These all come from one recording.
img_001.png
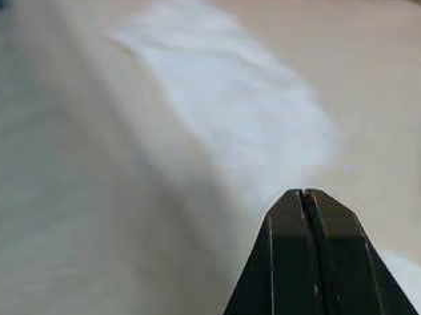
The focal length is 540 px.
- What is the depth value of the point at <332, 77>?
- 15.6 in
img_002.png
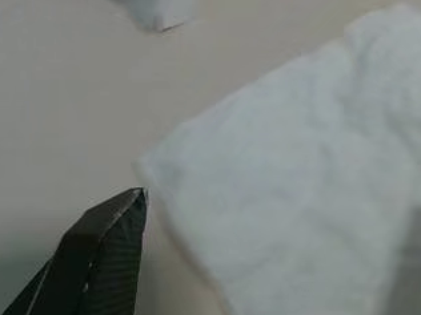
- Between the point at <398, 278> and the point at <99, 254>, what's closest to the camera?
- the point at <99, 254>
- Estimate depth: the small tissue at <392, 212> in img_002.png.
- 4.8 in
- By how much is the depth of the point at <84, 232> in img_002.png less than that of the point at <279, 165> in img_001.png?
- 10.6 in
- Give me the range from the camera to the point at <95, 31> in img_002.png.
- 6.0 in
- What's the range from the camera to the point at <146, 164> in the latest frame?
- 5.1 in
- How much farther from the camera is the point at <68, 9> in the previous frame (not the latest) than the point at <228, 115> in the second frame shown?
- 11.3 in
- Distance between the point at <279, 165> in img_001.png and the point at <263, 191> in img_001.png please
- 0.9 in
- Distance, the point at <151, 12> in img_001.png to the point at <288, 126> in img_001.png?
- 5.7 in
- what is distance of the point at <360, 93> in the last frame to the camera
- 5.3 in
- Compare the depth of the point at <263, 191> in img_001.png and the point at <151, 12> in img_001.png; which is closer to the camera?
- the point at <263, 191> in img_001.png
